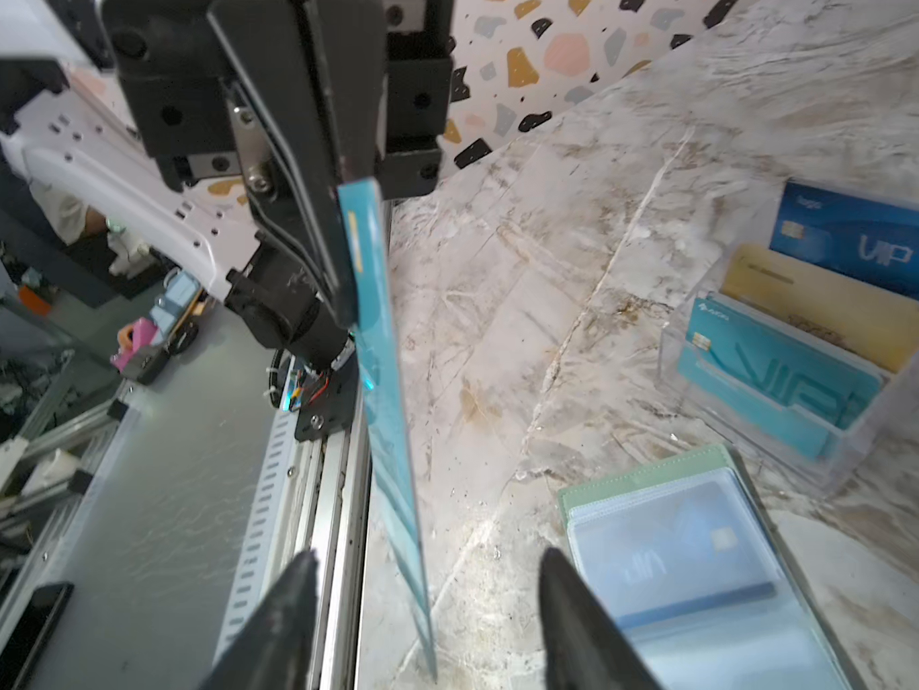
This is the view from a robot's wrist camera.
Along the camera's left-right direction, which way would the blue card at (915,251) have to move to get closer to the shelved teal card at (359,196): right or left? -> Left.
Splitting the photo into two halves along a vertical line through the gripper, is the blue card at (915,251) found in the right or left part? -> Right.
